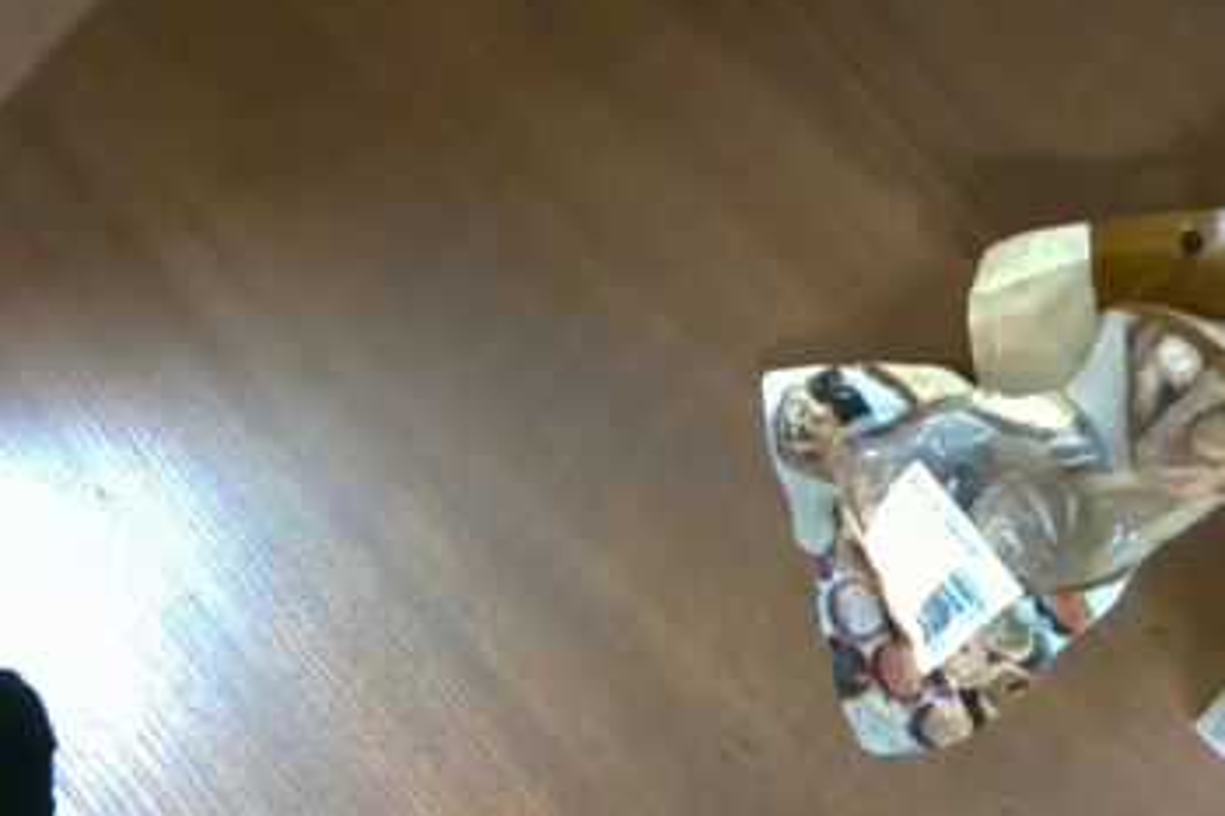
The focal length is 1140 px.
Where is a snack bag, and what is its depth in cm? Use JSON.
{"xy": [1184, 334], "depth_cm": 35.1}
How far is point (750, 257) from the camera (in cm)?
42.4
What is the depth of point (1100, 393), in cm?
35.2
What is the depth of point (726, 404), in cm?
41.5
